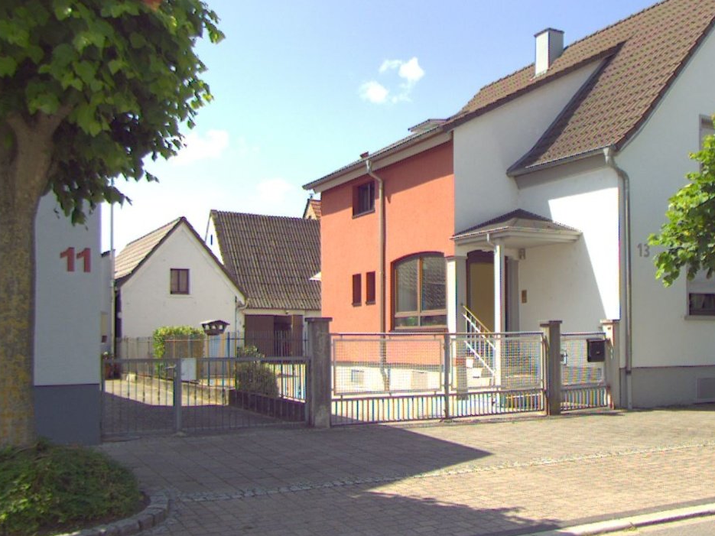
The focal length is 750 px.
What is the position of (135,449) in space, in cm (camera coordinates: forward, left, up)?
(935, 276, -219)

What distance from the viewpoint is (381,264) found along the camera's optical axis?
18.5 meters

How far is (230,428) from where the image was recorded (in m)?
10.7

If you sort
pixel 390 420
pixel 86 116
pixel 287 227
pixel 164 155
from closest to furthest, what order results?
pixel 86 116
pixel 164 155
pixel 390 420
pixel 287 227

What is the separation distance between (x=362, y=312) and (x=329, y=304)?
6.31 ft

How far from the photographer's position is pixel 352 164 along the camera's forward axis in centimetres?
1905

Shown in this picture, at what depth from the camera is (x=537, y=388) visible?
1347 centimetres

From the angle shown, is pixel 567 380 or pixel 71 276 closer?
pixel 71 276

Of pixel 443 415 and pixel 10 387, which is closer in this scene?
pixel 10 387

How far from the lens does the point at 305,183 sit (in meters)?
21.5

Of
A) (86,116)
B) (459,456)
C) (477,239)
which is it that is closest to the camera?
(86,116)

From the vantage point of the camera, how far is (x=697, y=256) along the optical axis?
1225 cm

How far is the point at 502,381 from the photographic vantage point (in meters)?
13.1

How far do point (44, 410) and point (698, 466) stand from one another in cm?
792

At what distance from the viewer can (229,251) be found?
38536 millimetres

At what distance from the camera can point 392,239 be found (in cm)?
1813

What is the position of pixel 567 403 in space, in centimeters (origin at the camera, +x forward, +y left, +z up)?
(1427, -404, -251)

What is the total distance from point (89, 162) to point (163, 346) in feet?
47.4

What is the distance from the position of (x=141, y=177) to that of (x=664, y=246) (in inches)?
454

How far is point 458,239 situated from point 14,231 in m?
10.9

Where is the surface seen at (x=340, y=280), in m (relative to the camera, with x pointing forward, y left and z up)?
(20.54, 0.45, -0.35)

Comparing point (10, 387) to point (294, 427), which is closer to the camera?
point (10, 387)

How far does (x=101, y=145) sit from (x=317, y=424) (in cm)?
630
